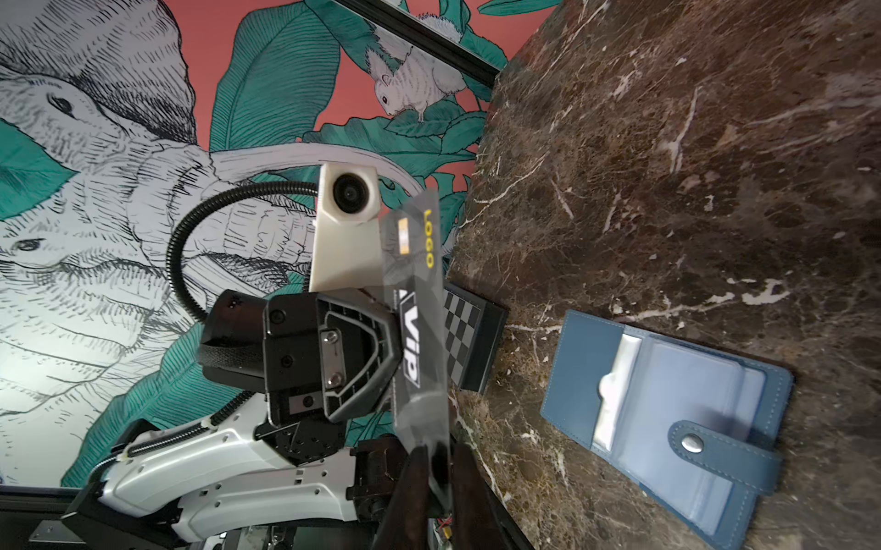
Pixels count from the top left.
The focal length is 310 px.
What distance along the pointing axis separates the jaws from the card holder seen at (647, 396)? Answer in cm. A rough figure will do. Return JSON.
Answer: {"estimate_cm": 11}
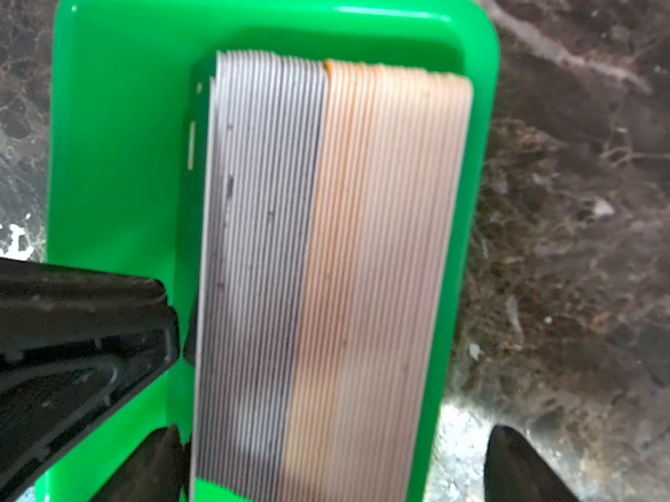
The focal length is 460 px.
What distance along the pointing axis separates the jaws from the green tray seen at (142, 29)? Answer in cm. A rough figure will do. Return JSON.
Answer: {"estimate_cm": 5}
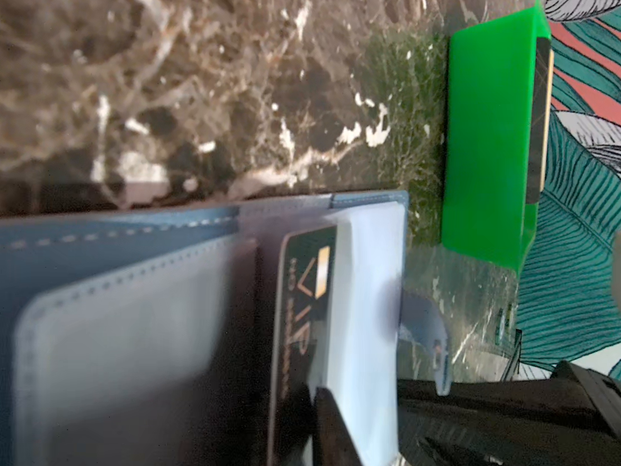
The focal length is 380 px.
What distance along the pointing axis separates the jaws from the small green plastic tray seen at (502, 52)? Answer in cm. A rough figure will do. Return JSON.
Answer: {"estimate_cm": 13}
